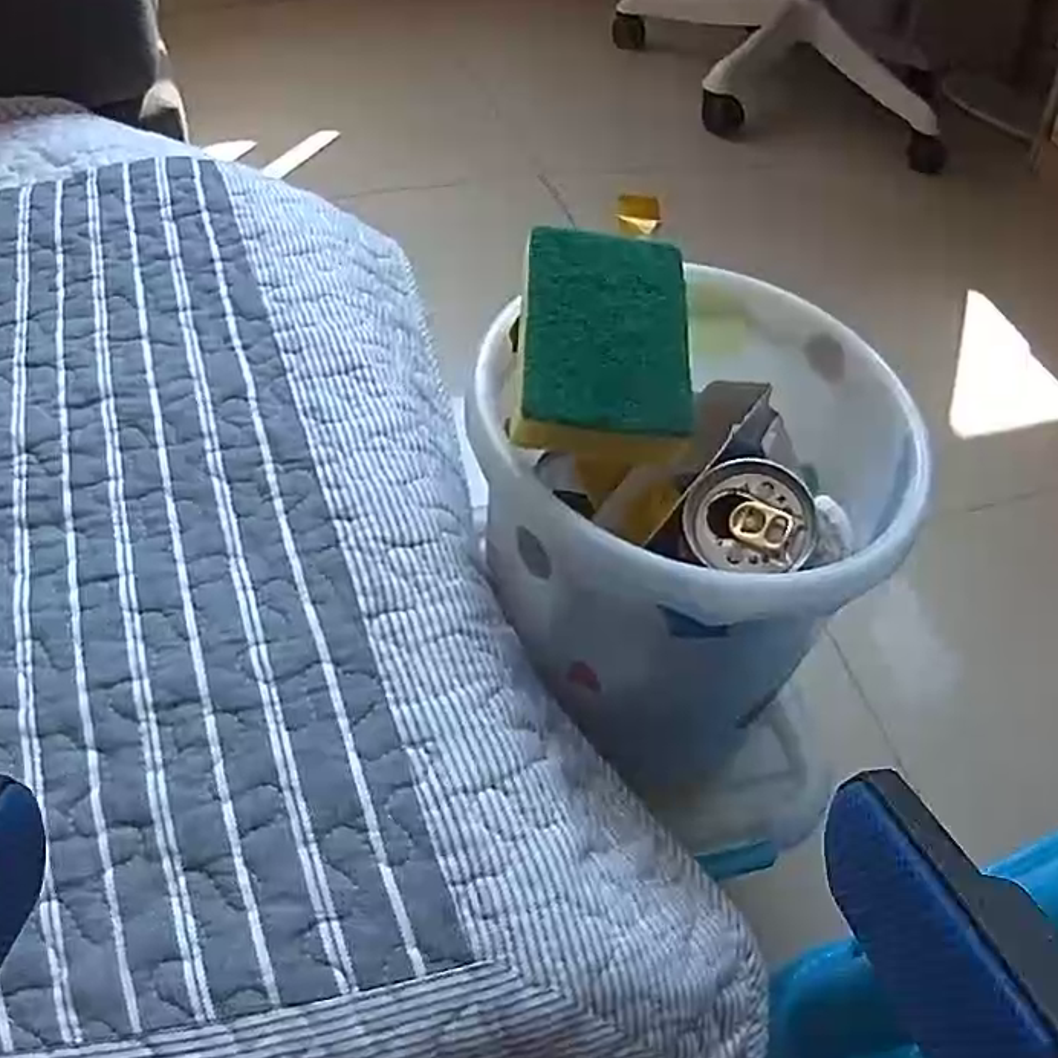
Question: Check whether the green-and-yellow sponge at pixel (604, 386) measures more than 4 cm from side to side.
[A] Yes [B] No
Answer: A

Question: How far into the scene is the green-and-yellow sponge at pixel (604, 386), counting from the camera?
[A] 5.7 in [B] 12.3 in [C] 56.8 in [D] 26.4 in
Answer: B

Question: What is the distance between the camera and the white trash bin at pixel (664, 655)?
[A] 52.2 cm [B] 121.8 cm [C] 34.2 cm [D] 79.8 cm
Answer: C

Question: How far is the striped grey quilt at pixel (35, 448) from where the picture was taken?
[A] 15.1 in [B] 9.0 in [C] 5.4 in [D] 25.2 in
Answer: A

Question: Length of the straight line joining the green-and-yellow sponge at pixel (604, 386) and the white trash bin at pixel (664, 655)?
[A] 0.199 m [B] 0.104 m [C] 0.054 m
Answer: B

